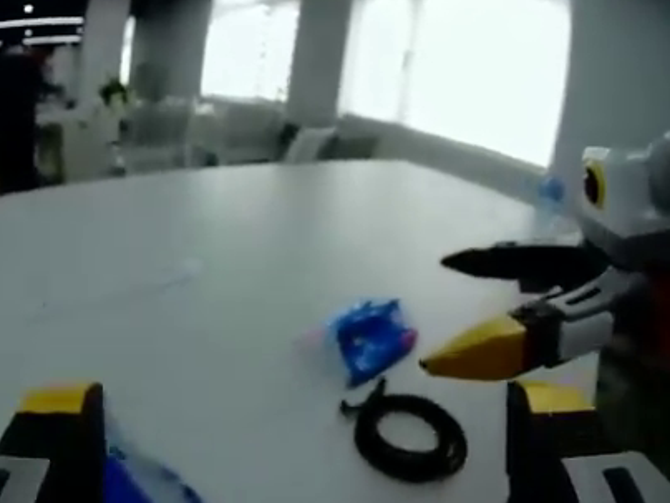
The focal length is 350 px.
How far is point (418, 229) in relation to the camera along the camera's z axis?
888 mm

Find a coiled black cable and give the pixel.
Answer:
(410,437)

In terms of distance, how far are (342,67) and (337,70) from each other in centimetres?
7.0

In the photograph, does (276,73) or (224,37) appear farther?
(224,37)

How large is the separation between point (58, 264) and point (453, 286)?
691 mm

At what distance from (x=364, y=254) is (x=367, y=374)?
13.34 inches

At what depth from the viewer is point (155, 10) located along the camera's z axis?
15.117 ft

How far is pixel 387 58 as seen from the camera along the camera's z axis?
2403 millimetres

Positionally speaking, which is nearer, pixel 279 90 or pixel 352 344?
pixel 352 344

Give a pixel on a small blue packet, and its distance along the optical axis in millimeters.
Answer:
(372, 336), 421 millimeters

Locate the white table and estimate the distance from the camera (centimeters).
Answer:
[92,281], 42.6 centimeters

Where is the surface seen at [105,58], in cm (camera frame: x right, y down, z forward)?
(-353.4, -301.4, 402.1)

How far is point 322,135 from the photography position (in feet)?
4.85

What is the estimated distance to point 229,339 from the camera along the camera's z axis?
1.301ft

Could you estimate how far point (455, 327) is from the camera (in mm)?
502

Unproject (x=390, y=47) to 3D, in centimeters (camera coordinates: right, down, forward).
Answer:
(45.7, -154.8, 235.1)

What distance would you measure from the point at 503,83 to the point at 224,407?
2356mm

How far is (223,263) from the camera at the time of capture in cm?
56.2

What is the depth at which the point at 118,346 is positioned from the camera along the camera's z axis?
1.100ft

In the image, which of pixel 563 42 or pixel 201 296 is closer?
pixel 201 296
